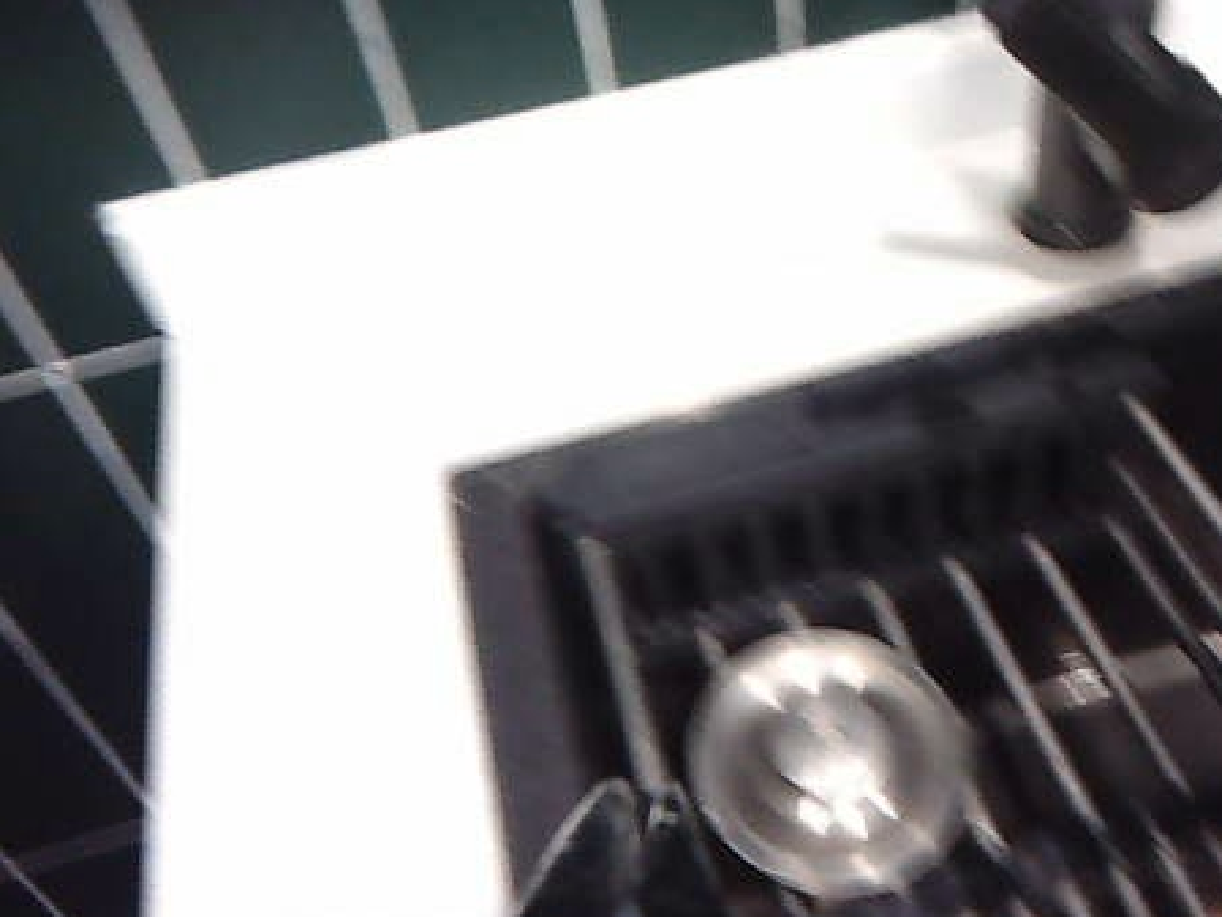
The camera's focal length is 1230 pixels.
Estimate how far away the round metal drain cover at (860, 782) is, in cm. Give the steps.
True size ≈ 9.1 cm
Opposite edges: (710, 682), (950, 842)
Size in pixels = √((950 - 710)² + (842 - 682)²) = 288 px
Distance = focal length × true size / size in pixels = 1230 × 9.1 / 288 = 38.9 cm
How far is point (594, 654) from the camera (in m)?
0.379
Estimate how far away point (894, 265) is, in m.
0.482
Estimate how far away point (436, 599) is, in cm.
37.7
